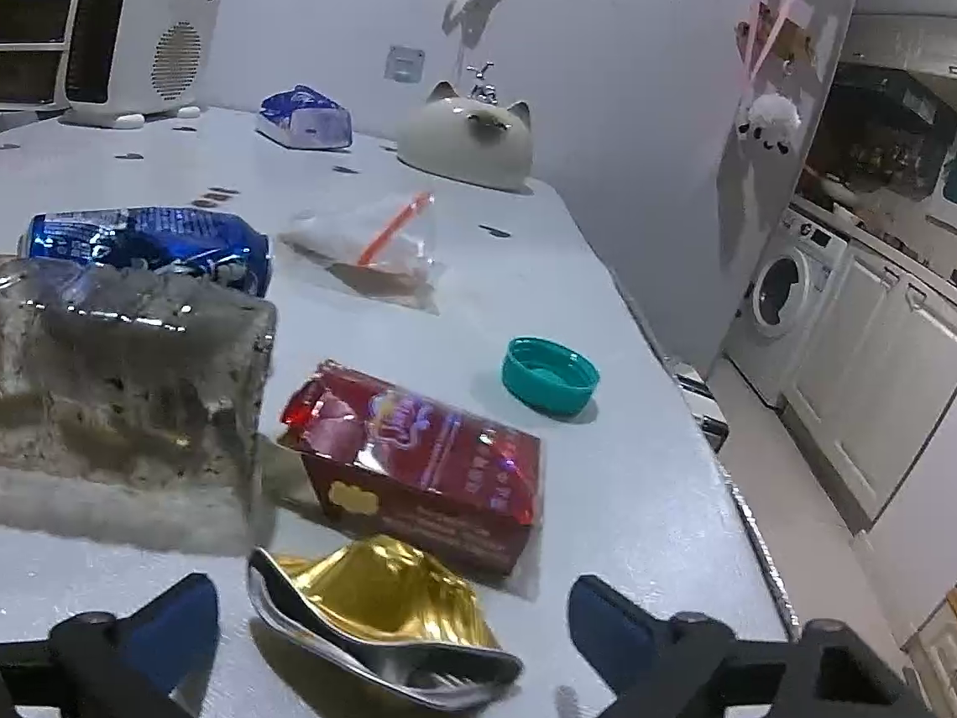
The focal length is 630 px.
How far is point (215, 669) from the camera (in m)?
0.15
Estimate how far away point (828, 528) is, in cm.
168.7
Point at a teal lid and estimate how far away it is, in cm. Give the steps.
Location: (551, 376)
Edge pixels: (503, 361), (593, 395)
Apparent size = sqrt((593 - 503)^2 + (395 - 361)^2) = 96 px
Physical size: about 4.7 cm
Depth = focal length * physical size / apparent size = 630 * 4.7 / 96 = 30.8 cm
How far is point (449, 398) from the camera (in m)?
0.28
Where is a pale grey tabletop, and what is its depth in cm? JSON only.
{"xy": [606, 498], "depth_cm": 24.7}
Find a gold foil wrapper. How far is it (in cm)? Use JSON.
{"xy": [388, 615], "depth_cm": 15.0}
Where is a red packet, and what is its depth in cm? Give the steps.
Location: (421, 464)
Edge pixels: (283, 426), (541, 520)
Apparent size = sqrt((541 - 283)^2 + (520 - 426)^2) = 275 px
Physical size: about 8.6 cm
Depth = focal length * physical size / apparent size = 630 * 8.6 / 275 = 19.7 cm
